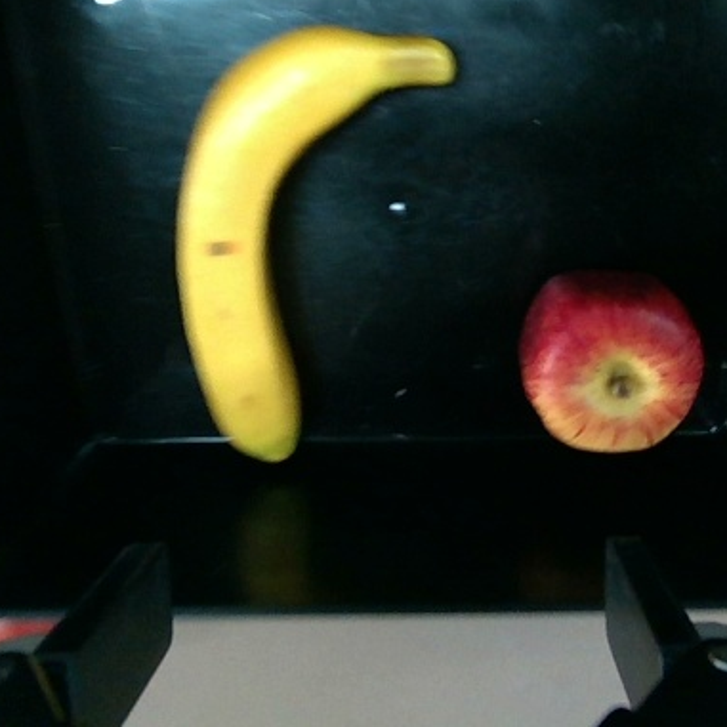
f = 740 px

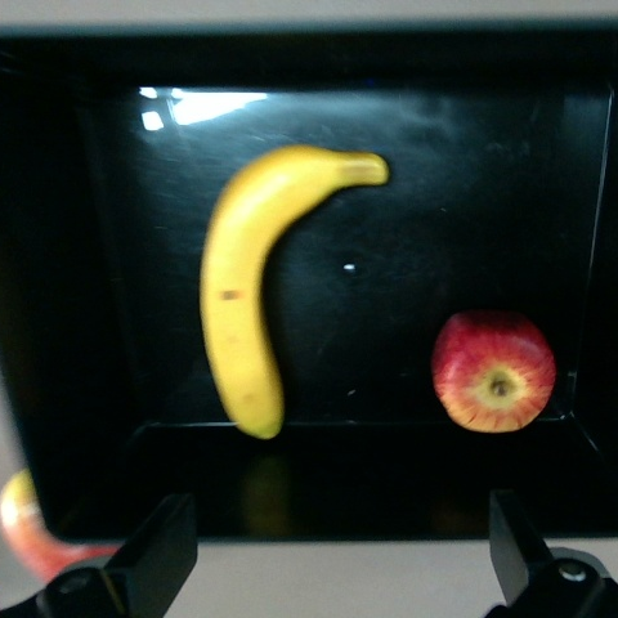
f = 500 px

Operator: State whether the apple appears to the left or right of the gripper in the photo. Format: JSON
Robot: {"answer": "right"}
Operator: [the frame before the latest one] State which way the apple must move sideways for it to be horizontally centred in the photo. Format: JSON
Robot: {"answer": "left"}
